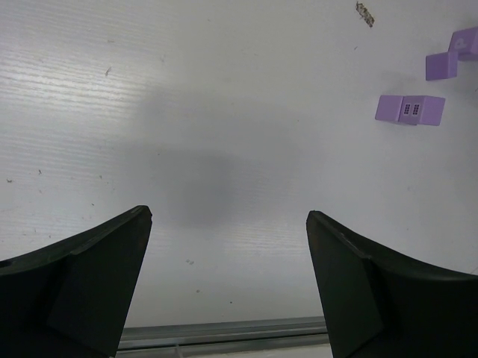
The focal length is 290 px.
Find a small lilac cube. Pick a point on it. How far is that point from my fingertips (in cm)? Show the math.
Where the fingertips would meet: at (227, 214), depth ≈ 14.9 cm
Small lilac cube: at (420, 110), depth ≈ 30.7 cm
Forward = object depth - fingertip depth = 30.7 - 14.9 = 15.8 cm
Right of the fingertips ≈ 19.8 cm
Down from the fingertips ≈ -9.3 cm
Total distance = √(forward² + right² + down²) = √(15.8² + 19.8² + (-9.3)²) = 27.0 cm
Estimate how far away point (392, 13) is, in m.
0.33
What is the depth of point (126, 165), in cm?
28.4
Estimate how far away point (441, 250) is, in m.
0.45
